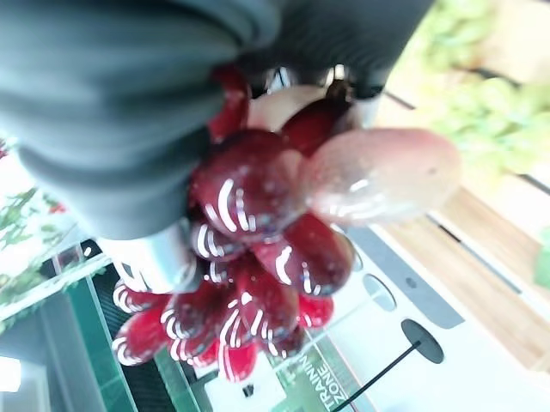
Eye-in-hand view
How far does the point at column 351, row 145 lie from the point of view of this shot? 0.095 metres, roughly.
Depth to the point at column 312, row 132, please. It's about 0.097 metres away.
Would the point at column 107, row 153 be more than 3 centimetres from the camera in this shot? Yes.
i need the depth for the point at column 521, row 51 Its depth is about 0.244 metres.
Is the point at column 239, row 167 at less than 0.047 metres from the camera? No.
